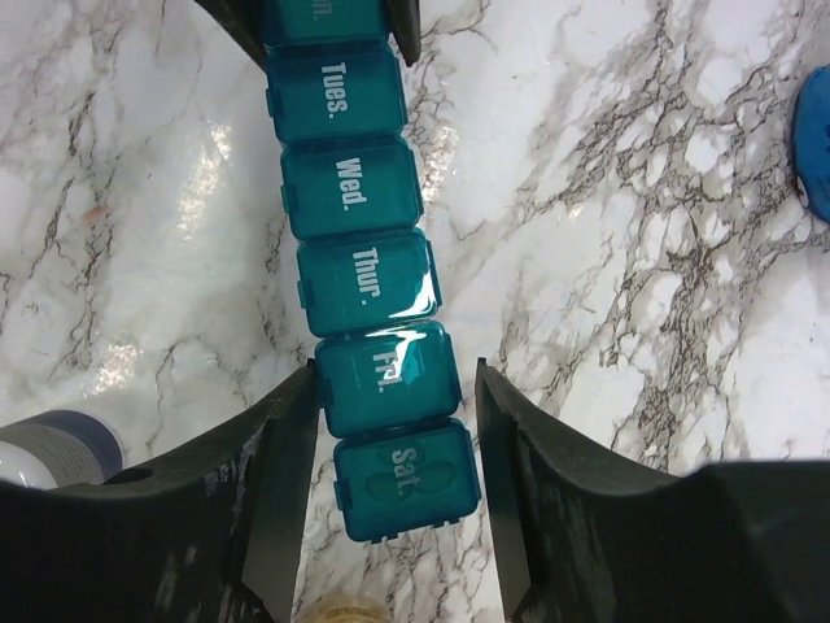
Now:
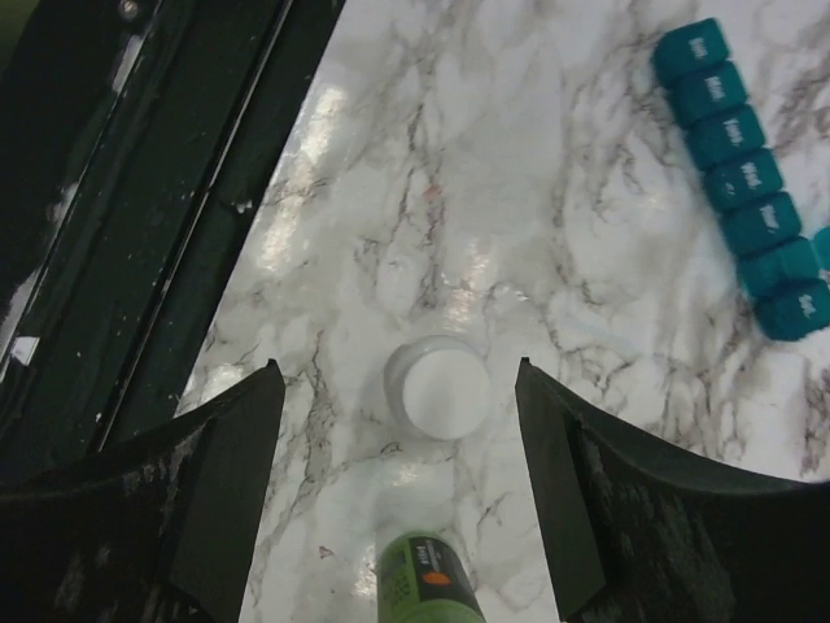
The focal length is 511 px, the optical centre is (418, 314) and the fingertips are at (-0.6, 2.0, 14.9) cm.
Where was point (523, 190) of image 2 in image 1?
[229, 220]
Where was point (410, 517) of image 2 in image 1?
out of view
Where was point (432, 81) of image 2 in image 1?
[111, 62]
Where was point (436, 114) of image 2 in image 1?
[112, 109]
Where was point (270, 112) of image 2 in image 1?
out of view
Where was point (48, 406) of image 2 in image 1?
out of view
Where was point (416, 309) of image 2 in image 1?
[60, 370]
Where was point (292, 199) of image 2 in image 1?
out of view
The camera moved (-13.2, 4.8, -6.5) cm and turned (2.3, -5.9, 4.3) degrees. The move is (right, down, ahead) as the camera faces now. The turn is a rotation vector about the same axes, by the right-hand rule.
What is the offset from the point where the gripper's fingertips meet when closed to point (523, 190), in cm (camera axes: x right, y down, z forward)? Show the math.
In image 1: (229, 220)
Lens distortion: small
With the camera's turn undone = (229, 220) rotated by (-2.3, 5.9, -4.3) degrees = (282, 256)
Parallax in x = 282 - 523 = -241 px
Pixels from centre = 282 - 418 = -136 px
Depth = (focal length × move right - pixels from centre × move ahead) / parallax = (511 × (-13.2) - (-136) × (-6.5)) / (-241) = (-6745.2 - 884) / (-241) = -7629.2 / (-241) = 31.7 cm
Right of the camera = (x - centre x) × depth / focal length = (523 - 418) × 31.7 / 511 = 6.5 cm
Down from the camera = (y - centre y) × depth / focal length = (190 - 314) × 31.7 / 511 = -7.7 cm
From the fingertips = (right, down, depth) - fingertips = (6.5, -7.7, 31.7) - (-0.6, 2.0, 14.9) = (7.1, -9.7, 16.8) cm
Would the fingertips close on that exact spot? no
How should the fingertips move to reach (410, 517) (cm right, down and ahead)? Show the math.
In image 1: out of view, so can't triangulate
Depth ≈ 29.7 cm
Right of the camera = (x - centre x) × depth / focal length = (410 - 418) × 29.7 / 511 = -0.5 cm
Down from the camera = (y - centre y) × depth / focal length = (517 - 314) × 29.7 / 511 = 11.8 cm
From the fingertips = (right, down, depth) - fingertips = (-0.5, 11.8, 29.7) - (-0.6, 2.0, 14.9) = (0.1, 9.8, 14.8) cm
Would the fingertips close on that exact spot? no
